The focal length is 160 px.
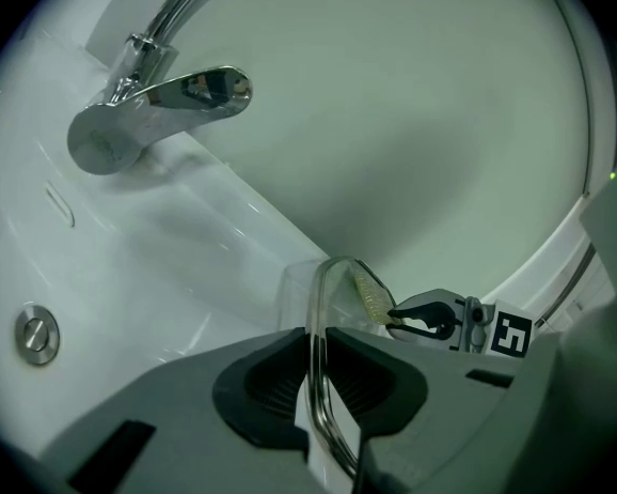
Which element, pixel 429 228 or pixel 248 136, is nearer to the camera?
pixel 248 136

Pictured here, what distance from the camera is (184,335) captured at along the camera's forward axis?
90 millimetres

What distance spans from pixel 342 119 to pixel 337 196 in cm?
13.9

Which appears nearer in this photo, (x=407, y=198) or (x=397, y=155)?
(x=397, y=155)

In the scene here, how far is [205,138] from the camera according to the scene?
232 millimetres

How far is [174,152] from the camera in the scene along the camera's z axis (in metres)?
0.119

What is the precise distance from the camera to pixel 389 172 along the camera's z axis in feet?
0.917

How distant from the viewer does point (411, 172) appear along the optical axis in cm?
27.8

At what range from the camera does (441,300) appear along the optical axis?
177mm

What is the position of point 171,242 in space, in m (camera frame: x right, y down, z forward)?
(-0.112, -0.004, 0.110)

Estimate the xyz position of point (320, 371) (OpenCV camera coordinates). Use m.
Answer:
(0.007, 0.078, 0.085)

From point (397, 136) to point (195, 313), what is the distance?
383mm

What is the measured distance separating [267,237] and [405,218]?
0.313m

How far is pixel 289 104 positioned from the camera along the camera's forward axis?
0.704 feet

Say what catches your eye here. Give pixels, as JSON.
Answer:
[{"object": "drain plug", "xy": [36, 334]}]

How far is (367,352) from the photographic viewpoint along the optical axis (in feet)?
0.211

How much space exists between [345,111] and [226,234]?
268mm

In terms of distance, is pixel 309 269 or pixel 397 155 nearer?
pixel 309 269
